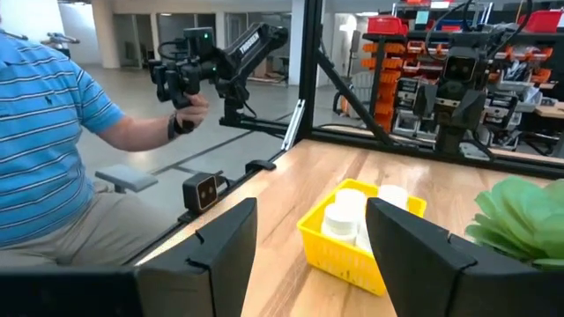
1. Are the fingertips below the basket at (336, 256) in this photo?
no
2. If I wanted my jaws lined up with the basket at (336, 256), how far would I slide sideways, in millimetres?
right 45 millimetres
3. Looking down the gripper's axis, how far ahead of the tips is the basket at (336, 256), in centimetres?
14.8 centimetres
